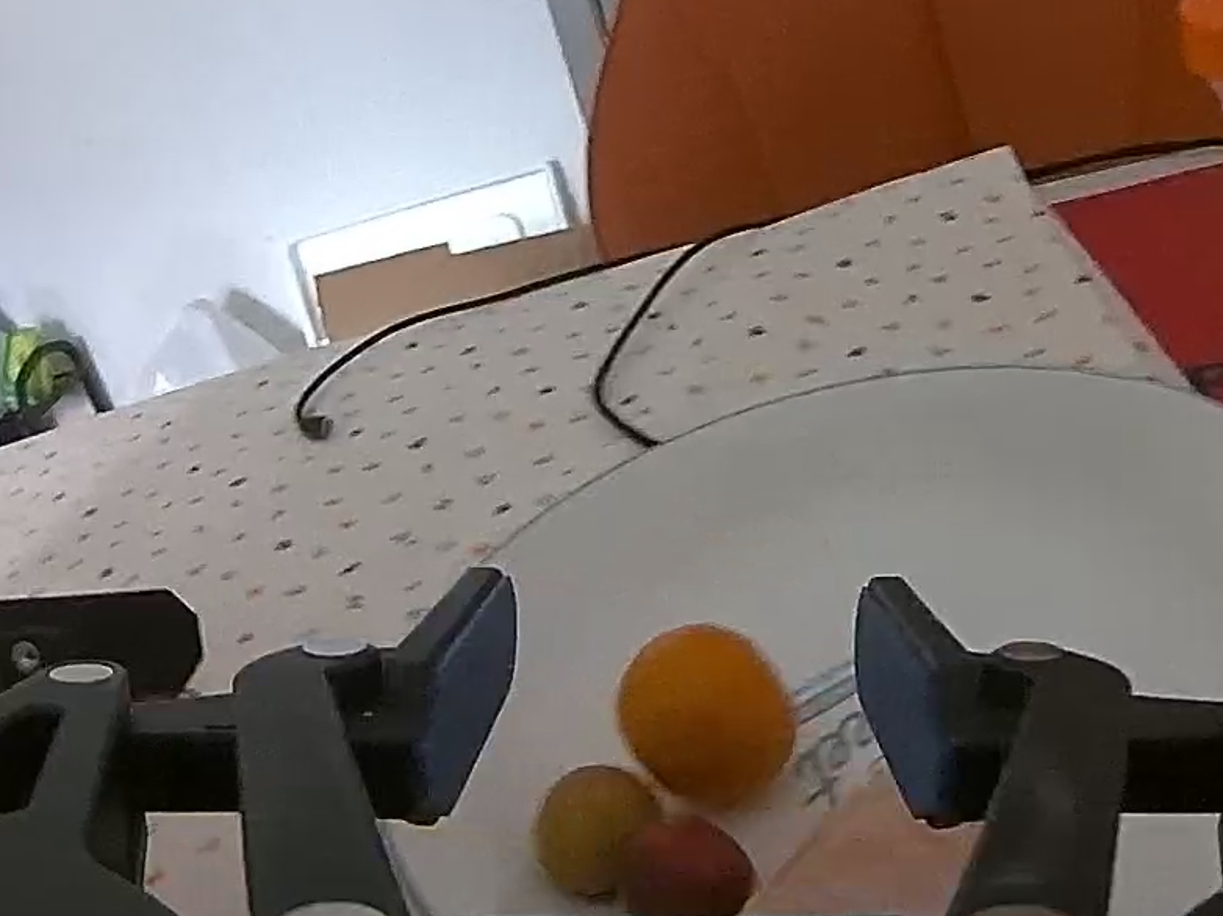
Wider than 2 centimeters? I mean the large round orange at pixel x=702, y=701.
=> Yes
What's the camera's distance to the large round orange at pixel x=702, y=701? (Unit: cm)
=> 22 centimeters
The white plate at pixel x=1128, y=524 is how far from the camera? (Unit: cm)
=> 25 centimeters
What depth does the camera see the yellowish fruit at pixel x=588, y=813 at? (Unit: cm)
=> 21 centimeters
